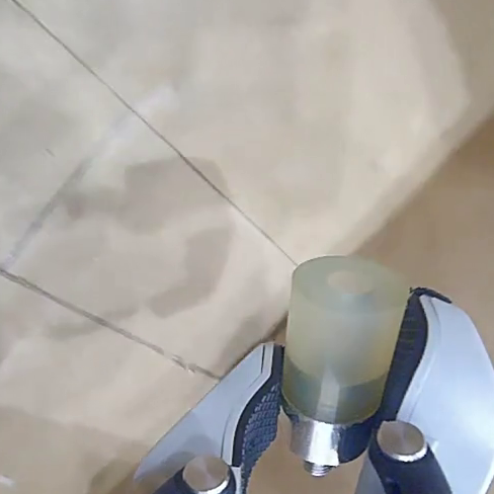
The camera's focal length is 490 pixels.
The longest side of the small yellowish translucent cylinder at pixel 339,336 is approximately 0.038 m.
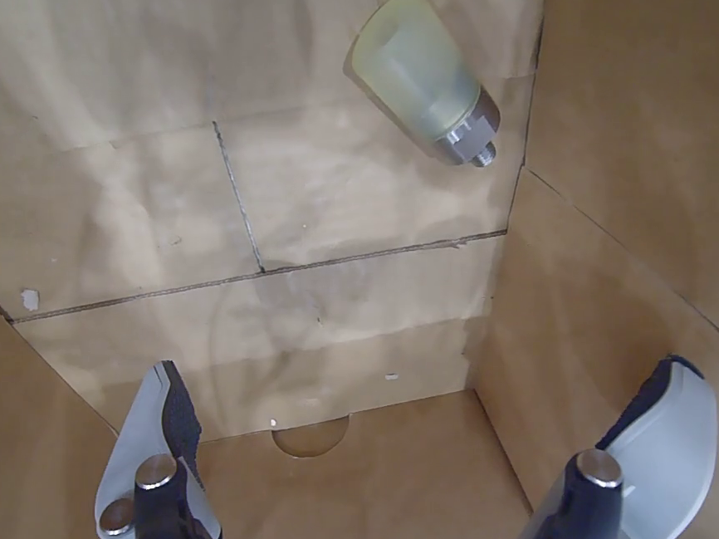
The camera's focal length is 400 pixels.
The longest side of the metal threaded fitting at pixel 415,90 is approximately 0.064 m.
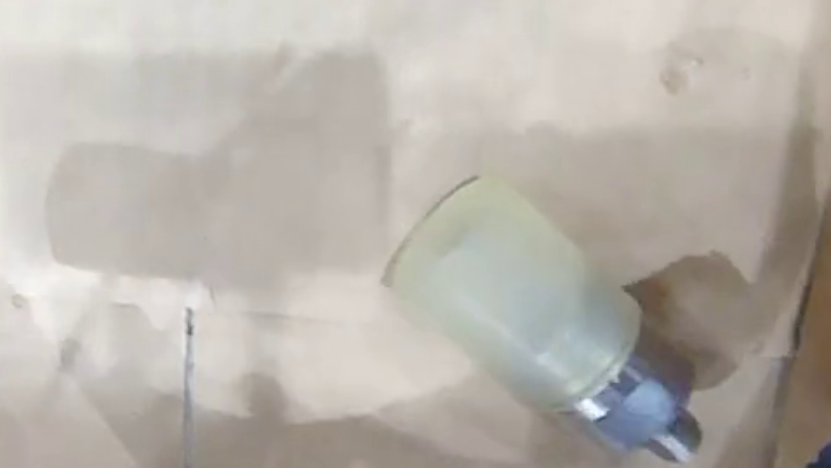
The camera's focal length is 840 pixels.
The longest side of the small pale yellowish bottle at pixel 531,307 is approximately 0.062 m.
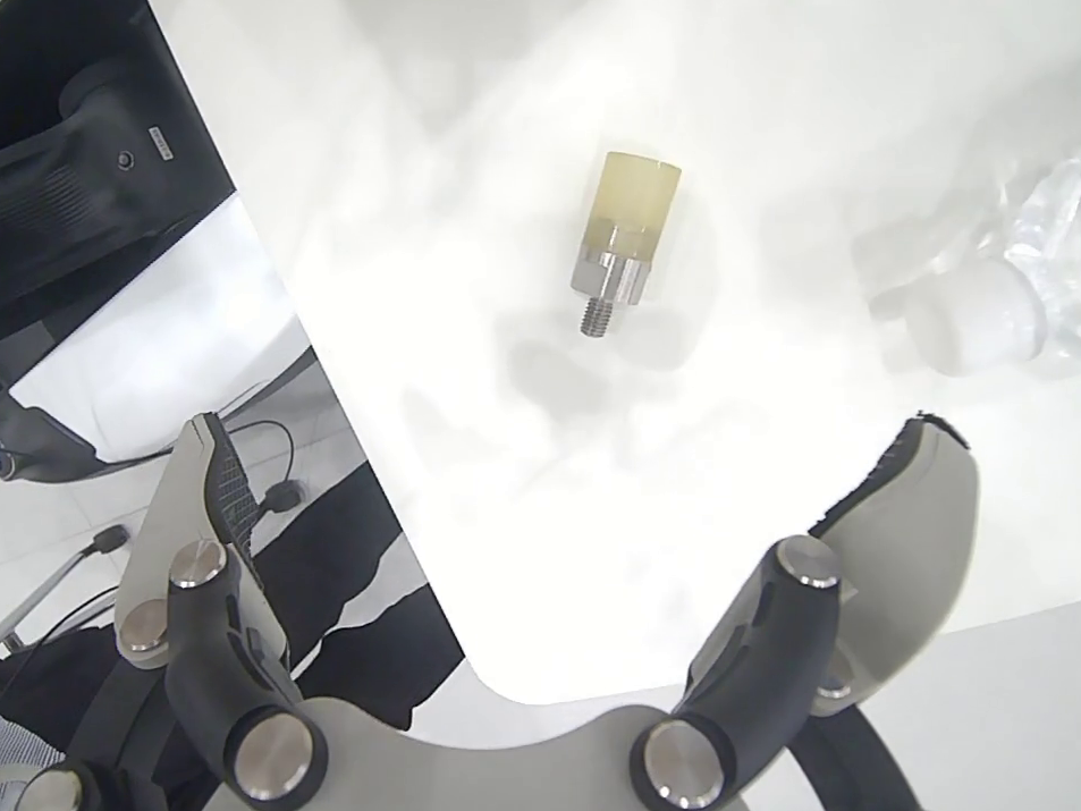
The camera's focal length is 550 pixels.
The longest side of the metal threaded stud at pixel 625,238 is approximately 0.065 m.
